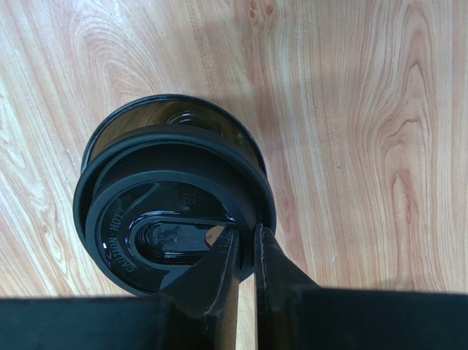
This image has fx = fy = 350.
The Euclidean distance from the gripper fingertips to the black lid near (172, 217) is 3.1 cm.
